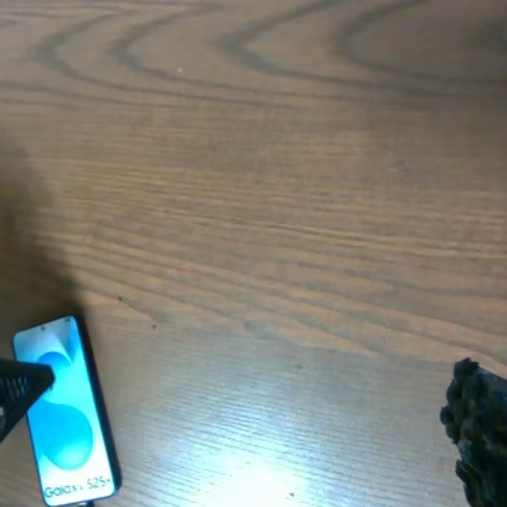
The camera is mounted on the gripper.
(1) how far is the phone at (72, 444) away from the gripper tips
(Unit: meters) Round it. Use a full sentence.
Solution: The separation between the fingertips and the phone at (72, 444) measures 0.34 meters.
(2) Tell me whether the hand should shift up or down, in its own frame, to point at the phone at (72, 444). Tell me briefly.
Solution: It's down in the gripper's frame.
